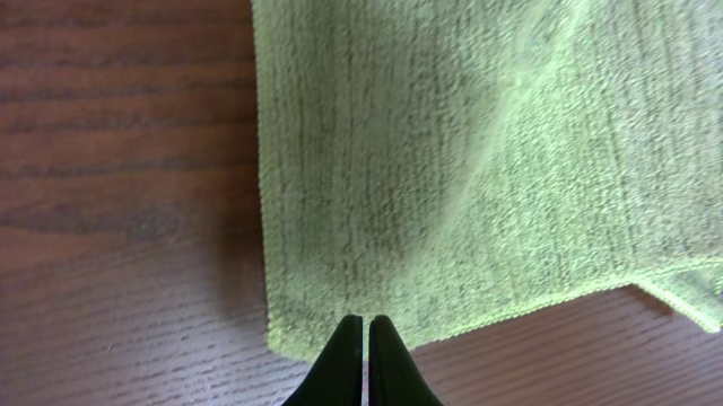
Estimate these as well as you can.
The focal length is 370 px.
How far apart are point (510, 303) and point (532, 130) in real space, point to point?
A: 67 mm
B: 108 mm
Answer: A
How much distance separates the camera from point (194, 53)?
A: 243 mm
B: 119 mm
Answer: B
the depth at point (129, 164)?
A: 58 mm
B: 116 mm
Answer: B
